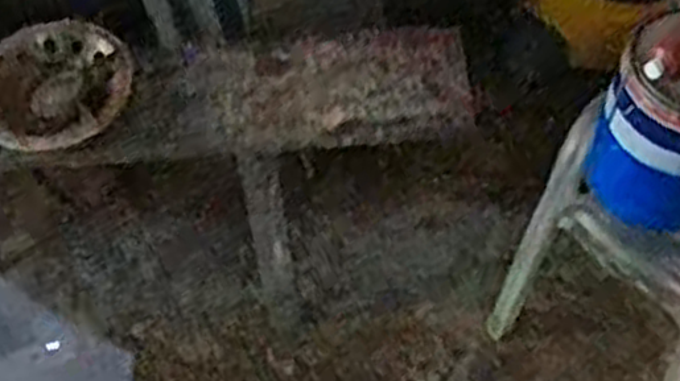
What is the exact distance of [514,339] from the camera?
158.5cm

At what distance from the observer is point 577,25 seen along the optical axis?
1.653 m

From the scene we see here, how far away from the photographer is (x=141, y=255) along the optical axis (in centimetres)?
157.7

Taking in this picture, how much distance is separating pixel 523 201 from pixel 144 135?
60.1 cm

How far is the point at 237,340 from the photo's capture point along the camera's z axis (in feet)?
5.225

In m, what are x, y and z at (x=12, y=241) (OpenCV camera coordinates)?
(-0.502, 0.079, 1.562)

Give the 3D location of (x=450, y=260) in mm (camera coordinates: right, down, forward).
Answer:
(182, 115, 1661)

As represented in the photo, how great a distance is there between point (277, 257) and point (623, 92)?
0.649m

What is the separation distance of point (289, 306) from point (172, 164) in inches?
11.60

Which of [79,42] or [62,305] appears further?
[62,305]

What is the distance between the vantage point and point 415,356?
157.9 cm

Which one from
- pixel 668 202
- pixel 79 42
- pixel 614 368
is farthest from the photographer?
pixel 614 368

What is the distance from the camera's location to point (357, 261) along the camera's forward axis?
5.559 ft

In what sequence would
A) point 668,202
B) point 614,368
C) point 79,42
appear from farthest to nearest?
1. point 614,368
2. point 79,42
3. point 668,202

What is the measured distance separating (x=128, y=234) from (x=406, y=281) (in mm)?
458

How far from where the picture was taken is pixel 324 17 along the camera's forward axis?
1.529 m

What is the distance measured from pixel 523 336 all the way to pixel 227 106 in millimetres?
584

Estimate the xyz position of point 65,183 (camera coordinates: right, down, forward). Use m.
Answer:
(-0.411, -0.010, 1.524)

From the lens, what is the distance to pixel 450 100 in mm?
1552

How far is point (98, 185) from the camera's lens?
1.511m

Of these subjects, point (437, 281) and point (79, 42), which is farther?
point (437, 281)

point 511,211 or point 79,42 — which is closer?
point 79,42

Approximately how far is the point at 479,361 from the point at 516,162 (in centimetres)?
32.2
